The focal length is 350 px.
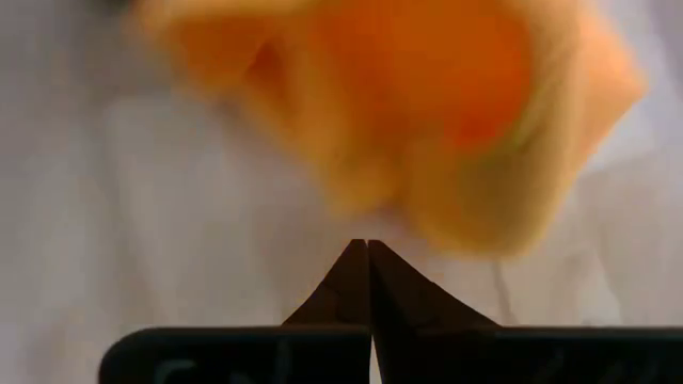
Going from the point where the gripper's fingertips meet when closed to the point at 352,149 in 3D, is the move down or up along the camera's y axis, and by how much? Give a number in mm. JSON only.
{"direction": "up", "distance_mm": 37}

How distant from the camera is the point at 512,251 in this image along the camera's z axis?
14.4 cm

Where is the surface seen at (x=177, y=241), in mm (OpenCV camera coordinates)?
(-63, 18, 133)

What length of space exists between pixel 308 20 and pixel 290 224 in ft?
0.28

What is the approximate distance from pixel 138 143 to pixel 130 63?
0.109ft

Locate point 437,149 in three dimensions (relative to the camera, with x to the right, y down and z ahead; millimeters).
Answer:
(41, -19, 145)

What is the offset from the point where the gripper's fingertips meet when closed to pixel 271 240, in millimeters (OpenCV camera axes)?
(-37, 0, 28)

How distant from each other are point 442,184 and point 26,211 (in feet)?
0.53

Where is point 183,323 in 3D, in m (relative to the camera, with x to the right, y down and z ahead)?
(-0.059, 0.049, 0.130)

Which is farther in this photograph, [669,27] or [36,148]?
[669,27]

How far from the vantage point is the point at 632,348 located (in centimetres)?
3.6

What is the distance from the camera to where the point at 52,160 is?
0.430ft

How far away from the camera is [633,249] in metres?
0.15

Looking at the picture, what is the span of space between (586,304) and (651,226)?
48 millimetres

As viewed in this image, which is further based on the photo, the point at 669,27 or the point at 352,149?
the point at 669,27

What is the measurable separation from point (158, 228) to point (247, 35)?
0.09 meters

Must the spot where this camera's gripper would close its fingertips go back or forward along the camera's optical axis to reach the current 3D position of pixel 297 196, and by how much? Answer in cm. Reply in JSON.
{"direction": "forward", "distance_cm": 3.0}

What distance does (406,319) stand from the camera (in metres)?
0.06

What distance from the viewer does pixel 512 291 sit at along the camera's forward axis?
0.14 metres

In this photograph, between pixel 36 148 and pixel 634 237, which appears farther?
pixel 634 237

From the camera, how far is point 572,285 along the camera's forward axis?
14.8cm

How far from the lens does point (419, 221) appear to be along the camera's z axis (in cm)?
14.2

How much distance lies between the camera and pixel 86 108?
0.13 m

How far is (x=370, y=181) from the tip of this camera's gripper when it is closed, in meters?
0.04
